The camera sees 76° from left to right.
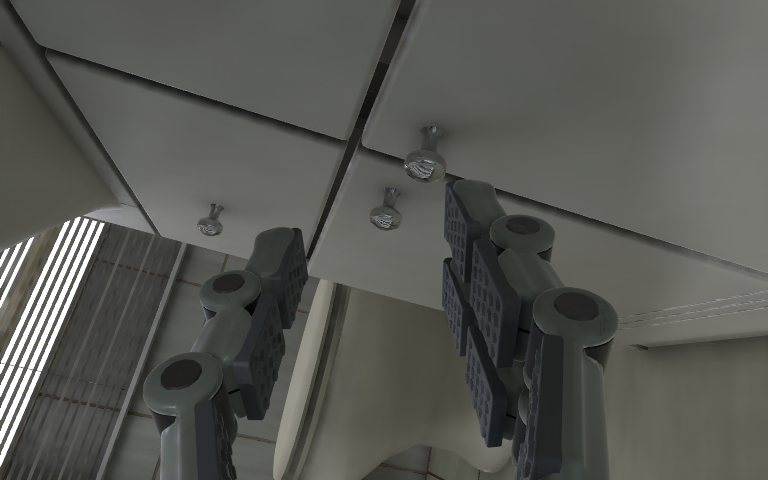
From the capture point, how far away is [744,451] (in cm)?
49.6

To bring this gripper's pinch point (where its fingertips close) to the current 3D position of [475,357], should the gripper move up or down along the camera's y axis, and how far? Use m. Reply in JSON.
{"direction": "down", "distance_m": 0.022}

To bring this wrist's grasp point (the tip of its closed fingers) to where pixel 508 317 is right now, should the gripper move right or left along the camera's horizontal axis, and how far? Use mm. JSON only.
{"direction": "right", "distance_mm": 27}

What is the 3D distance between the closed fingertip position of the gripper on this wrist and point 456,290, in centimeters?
2.5

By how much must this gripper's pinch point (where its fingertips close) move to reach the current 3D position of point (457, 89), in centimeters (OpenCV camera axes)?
(3.4, -7.1, 6.5)

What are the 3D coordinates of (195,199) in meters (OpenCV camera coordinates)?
(-0.159, -0.034, 0.416)

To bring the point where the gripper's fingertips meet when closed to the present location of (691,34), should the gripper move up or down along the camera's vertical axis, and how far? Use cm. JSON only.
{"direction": "up", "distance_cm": 7.4}

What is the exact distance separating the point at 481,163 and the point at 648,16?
0.115 metres

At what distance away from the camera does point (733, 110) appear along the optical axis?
0.617 ft

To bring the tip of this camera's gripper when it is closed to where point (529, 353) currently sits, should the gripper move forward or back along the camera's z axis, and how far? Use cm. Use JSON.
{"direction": "back", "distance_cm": 5.0}

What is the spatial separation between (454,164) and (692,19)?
0.133m

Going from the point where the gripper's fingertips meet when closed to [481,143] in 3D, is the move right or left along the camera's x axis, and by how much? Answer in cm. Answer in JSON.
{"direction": "right", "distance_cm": 5.1}

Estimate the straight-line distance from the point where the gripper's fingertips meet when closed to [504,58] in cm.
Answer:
10.0

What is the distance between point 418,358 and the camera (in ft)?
2.909

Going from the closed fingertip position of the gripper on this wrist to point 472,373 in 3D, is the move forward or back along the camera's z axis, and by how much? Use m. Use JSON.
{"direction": "back", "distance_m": 0.022}

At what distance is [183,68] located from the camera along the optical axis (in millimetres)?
239

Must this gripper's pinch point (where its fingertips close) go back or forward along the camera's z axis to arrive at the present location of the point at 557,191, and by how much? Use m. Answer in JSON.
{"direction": "forward", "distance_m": 0.129}

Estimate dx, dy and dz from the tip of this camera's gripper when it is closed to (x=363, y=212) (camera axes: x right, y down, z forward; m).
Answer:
(-0.012, -0.027, 0.219)

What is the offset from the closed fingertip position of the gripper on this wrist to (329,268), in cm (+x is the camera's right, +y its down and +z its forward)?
(-5.7, 2.4, 39.3)

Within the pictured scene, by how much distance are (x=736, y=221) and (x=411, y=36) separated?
206mm
